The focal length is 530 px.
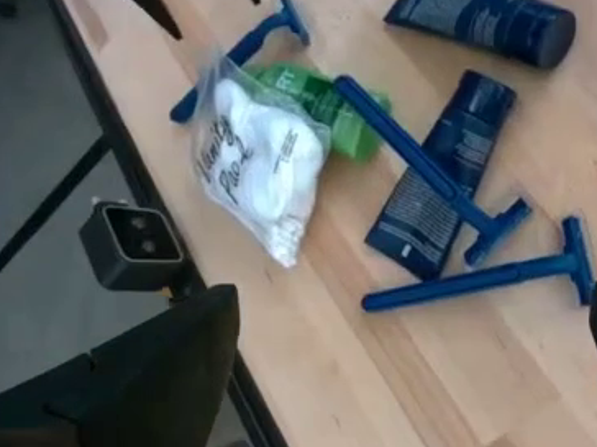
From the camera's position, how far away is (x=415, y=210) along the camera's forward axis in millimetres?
262

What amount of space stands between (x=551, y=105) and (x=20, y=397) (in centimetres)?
24.3

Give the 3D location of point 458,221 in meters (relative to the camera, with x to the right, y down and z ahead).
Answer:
(0.078, -0.001, 0.251)

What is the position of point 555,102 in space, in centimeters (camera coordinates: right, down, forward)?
(12.2, -5.8, 24.0)

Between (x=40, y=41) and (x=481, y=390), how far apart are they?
230.8cm

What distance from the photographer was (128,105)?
41.3cm

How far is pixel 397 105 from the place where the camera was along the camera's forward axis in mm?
287

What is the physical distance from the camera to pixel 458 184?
0.801 ft

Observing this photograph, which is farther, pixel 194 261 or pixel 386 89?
pixel 194 261

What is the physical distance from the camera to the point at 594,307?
101 millimetres

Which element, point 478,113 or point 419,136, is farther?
point 419,136

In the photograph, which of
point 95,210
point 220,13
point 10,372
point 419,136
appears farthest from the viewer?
point 10,372

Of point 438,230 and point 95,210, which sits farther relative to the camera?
point 95,210

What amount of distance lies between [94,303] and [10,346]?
17.57 inches

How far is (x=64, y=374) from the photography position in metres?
0.073

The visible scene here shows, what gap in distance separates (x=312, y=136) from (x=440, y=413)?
14.9 centimetres

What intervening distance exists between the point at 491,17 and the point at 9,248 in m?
2.152

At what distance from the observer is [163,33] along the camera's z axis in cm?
40.3

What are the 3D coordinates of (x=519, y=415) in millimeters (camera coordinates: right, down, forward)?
(101, 88, 232)

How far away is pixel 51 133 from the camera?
2.021 meters

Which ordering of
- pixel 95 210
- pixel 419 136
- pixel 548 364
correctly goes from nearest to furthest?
pixel 548 364
pixel 419 136
pixel 95 210

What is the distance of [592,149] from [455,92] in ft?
0.227

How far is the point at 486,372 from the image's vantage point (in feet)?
0.796
